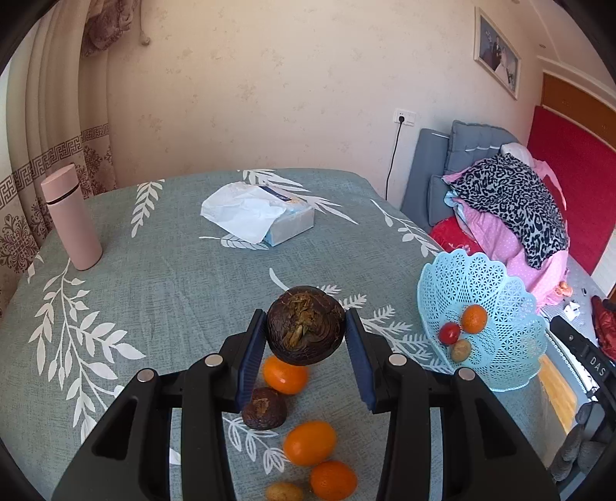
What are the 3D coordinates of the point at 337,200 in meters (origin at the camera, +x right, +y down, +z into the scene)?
(0.068, -0.114, 0.491)

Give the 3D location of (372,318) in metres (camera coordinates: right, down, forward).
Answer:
(0.083, 0.078, 0.275)

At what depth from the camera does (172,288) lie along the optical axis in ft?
0.873

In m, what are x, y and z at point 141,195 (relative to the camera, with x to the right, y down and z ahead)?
(-0.338, -0.121, 0.395)

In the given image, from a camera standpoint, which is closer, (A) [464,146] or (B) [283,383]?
(B) [283,383]

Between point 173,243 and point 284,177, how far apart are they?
284mm

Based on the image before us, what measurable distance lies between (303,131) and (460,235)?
106.9cm

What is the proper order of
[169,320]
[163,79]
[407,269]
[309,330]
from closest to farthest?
1. [309,330]
2. [169,320]
3. [407,269]
4. [163,79]

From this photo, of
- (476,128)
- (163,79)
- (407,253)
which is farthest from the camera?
(476,128)

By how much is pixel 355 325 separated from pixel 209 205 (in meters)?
0.298

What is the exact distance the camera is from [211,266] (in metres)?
0.302

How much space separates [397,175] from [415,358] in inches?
56.49

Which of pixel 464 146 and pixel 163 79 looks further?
pixel 464 146

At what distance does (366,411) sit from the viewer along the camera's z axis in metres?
0.186

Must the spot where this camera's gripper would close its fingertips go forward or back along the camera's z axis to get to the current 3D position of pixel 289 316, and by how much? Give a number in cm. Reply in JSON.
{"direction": "back", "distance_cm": 2.1}

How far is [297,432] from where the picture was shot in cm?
14.6

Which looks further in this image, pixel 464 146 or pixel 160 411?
pixel 464 146

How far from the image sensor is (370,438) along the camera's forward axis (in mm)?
164

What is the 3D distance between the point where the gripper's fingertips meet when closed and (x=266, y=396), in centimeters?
10.2

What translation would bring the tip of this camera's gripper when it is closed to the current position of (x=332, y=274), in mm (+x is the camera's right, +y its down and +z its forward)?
(37, -7, 193)

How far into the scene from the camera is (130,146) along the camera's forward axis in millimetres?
739

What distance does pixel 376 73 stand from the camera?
94.5cm

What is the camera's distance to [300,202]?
1.220 feet

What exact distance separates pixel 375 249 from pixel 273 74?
3.017 feet

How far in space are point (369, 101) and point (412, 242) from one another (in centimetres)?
103.2

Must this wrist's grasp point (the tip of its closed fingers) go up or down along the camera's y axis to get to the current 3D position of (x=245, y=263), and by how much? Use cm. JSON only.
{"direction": "up", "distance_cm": 2.3}

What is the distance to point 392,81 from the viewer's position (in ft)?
3.262
